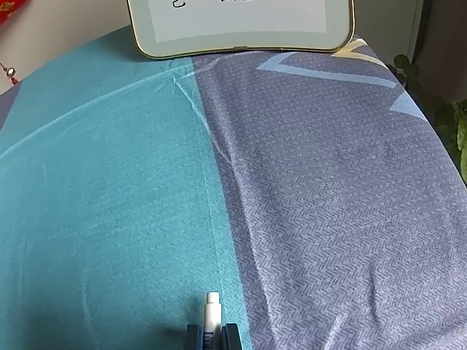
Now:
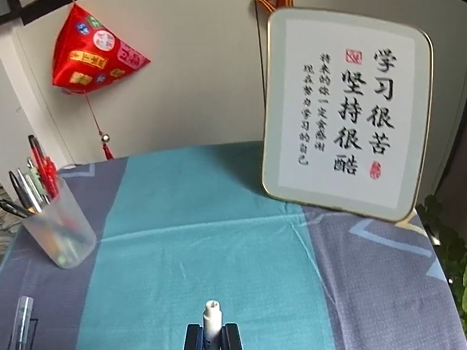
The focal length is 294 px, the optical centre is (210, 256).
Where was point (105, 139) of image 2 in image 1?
[10, 72]
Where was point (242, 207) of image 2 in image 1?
[119, 80]
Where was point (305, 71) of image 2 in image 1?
out of view
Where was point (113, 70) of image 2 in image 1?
[0, 5]
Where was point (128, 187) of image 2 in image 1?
[16, 107]
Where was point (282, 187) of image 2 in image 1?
[162, 42]
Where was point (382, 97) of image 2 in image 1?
out of view
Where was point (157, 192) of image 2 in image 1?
[39, 99]
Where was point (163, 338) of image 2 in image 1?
[19, 257]
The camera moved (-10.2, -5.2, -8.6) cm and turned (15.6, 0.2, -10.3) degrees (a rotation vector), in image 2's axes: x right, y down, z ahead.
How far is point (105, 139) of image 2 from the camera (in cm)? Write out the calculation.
Match in image 1: (10, 72)
Lens distortion: too large to triangulate
Depth ≈ 55.0 cm
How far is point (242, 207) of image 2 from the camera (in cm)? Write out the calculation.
Match in image 1: (119, 80)
Lens distortion: too large to triangulate
Depth ≈ 35.7 cm
